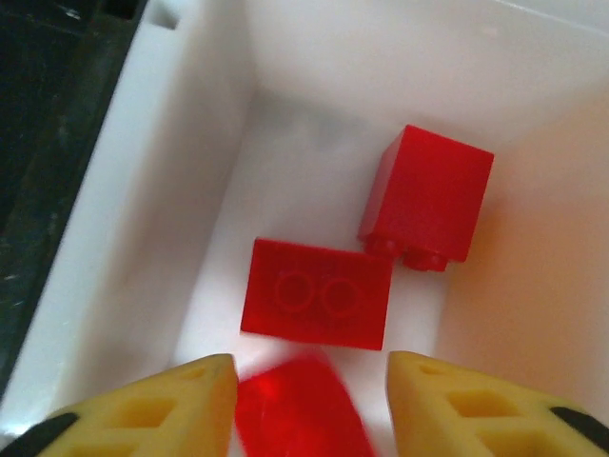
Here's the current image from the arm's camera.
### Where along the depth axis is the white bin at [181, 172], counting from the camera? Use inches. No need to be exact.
Around 4 in.

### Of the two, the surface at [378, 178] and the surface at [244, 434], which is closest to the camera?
The surface at [244, 434], by the look of it.

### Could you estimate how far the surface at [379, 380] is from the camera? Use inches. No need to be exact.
It's roughly 6 in from the lens.

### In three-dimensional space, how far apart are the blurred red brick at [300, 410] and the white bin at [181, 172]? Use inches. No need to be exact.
Around 3 in.

